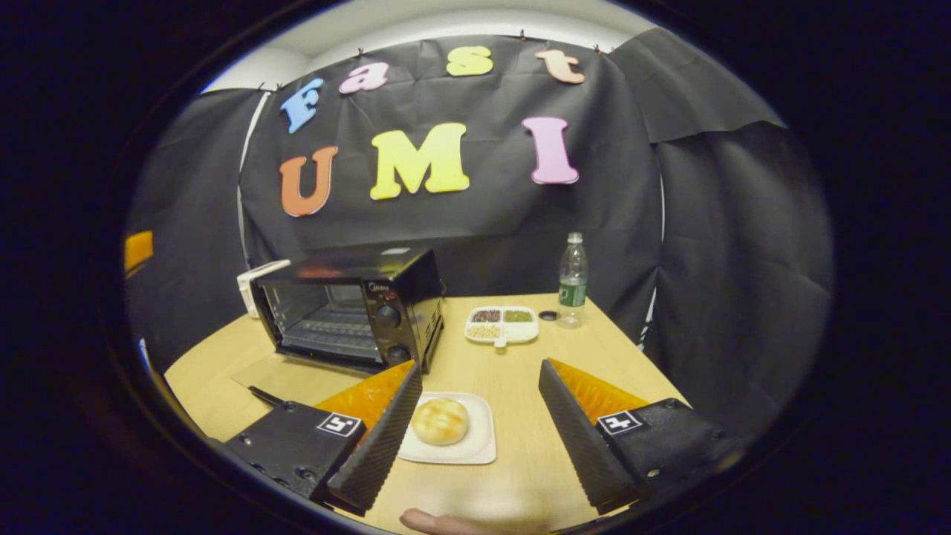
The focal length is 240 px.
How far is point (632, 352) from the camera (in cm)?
35.8
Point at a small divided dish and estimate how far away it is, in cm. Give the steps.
Position in the image: (500, 325)
Edge pixels: (465, 326), (538, 326)
Span in the image = 538 - 465 = 73 px
Physical span: about 16.2 cm
Depth = focal length * physical span / span in the image = 240 * 16.2 / 73 = 53.3 cm
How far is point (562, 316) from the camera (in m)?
0.50
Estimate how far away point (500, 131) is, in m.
0.69
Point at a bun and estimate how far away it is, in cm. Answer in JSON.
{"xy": [440, 418], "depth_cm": 21.1}
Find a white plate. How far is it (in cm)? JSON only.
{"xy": [473, 450], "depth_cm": 20.0}
